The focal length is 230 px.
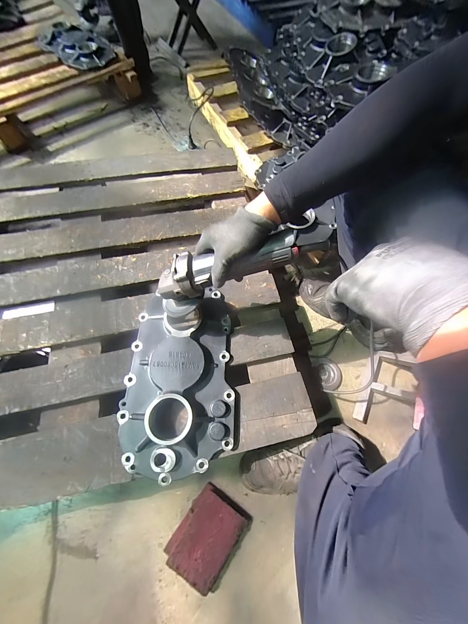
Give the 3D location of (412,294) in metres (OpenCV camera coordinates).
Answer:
(0.125, -0.012, 0.161)

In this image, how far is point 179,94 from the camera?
1.13m

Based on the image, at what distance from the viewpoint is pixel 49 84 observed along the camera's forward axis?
0.91m

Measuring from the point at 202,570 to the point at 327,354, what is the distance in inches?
22.04

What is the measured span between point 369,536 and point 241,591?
513 mm

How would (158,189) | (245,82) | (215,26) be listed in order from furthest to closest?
(215,26) → (245,82) → (158,189)

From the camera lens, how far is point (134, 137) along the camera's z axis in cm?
99.6

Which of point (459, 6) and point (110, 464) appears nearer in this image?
point (110, 464)

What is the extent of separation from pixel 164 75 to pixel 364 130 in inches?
58.35

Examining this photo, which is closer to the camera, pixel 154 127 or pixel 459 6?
pixel 459 6

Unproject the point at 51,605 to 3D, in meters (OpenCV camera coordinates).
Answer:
(-0.357, 0.575, 0.451)

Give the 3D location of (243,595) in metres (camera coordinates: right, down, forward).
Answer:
(0.020, 0.595, 0.483)

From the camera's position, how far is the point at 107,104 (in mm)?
1065

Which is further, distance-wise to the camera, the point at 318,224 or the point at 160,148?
the point at 160,148

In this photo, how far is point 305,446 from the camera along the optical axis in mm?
500

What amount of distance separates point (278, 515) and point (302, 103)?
48.44 inches

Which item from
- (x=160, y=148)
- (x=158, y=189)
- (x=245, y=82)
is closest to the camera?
(x=158, y=189)

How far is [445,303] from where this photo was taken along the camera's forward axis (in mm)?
139

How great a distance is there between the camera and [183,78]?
1226mm

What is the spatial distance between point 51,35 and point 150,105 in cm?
41.4

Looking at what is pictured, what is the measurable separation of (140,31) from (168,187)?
0.98m

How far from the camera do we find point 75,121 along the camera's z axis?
102.0cm

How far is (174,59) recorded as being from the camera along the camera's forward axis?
50.54 inches
